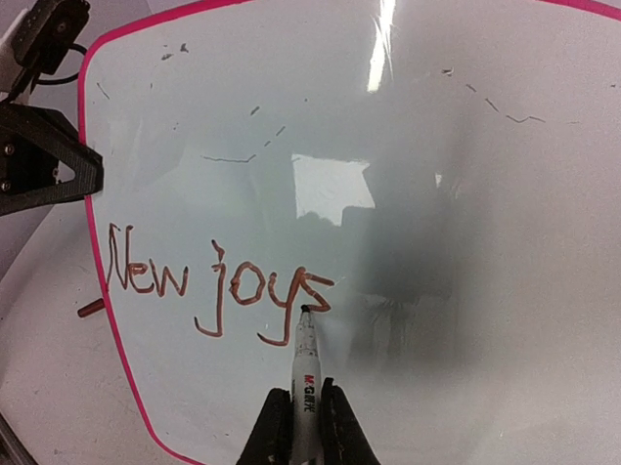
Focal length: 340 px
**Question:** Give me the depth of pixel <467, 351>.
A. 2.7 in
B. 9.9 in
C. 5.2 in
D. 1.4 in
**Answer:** C

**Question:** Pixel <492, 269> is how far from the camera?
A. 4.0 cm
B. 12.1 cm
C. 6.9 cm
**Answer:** B

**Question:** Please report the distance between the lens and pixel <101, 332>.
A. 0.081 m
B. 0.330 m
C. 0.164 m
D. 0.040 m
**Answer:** B

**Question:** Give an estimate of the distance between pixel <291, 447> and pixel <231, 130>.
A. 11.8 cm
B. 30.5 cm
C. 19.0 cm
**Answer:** A

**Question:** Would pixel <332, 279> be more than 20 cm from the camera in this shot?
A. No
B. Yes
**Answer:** A

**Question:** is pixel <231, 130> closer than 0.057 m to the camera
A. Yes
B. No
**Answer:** B

